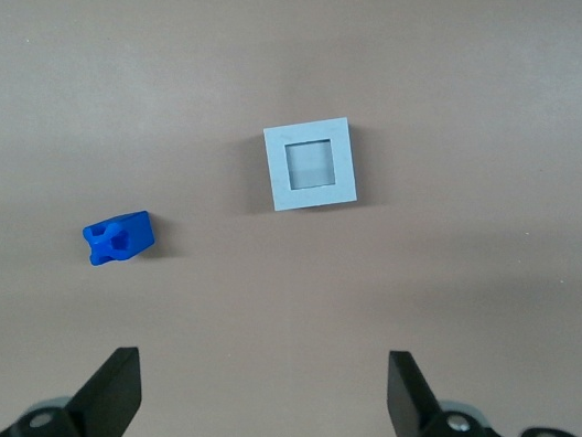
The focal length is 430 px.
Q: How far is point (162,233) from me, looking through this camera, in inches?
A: 22.1 in
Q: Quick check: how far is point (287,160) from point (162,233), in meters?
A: 0.207 m
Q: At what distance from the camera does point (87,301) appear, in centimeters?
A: 58.3 cm
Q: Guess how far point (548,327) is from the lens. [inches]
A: 21.7 in
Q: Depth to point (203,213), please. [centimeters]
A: 55.5 cm
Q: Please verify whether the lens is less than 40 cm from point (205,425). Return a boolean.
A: False
